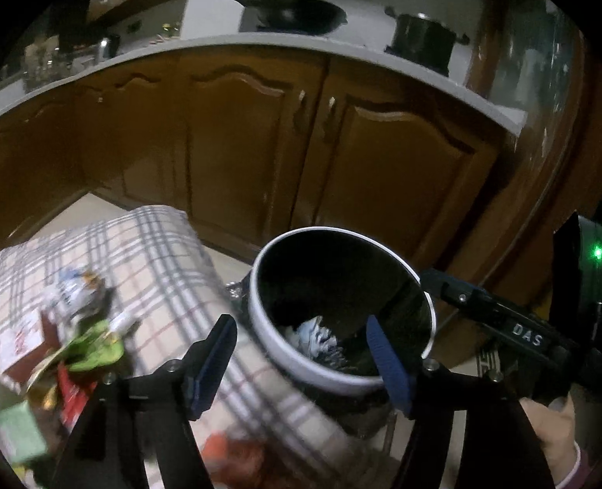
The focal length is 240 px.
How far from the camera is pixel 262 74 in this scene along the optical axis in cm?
43.9

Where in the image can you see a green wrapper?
[96, 351]

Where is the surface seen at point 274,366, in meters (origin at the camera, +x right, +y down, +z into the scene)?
(-0.020, 0.093, 0.168)

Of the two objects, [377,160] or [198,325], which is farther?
[377,160]

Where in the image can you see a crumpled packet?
(77,289)

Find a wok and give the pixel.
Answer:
(294,13)

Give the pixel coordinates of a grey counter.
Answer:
(259,39)

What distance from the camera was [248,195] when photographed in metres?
0.64

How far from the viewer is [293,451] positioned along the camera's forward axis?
0.12 m

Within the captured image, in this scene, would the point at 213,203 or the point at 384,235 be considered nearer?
the point at 384,235

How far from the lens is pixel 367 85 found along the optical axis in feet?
1.23

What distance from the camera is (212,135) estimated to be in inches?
22.78

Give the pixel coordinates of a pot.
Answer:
[422, 36]

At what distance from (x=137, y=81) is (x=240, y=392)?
948 millimetres

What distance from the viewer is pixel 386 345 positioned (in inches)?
3.58

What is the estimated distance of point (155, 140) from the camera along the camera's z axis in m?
0.67

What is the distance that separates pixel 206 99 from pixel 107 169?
781 millimetres

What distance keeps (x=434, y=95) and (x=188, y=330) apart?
50.9 cm

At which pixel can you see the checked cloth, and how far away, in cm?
[162, 261], 21.9 cm

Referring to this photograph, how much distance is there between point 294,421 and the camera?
0.432 feet

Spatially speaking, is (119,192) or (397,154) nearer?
(397,154)

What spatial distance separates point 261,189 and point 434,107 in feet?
1.48

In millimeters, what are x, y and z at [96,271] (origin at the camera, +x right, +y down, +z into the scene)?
(-219, 26, 190)
